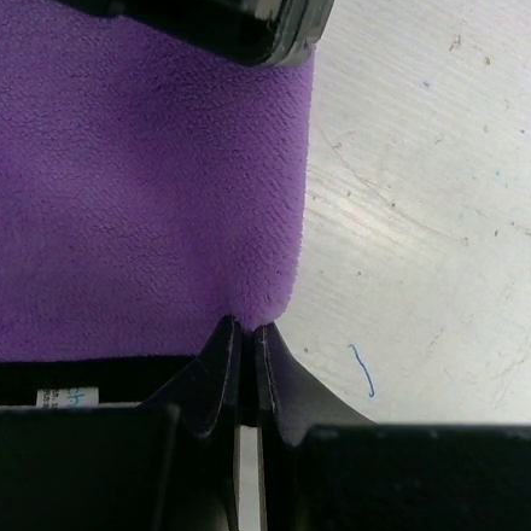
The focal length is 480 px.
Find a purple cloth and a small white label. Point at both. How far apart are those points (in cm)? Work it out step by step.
Purple cloth: pixel (114, 171), depth ≈ 14.9 cm
Small white label: pixel (48, 397), depth ≈ 16.4 cm
Difference across the image ≈ 8.0 cm
Depth difference = 16.4 − 14.9 = 1.5 cm
Total distance = √(difference across the image² + depth difference²) = √(8.0² + 1.5²) = 8.1 cm
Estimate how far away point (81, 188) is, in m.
0.151
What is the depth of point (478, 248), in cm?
19.2
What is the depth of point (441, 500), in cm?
3.0
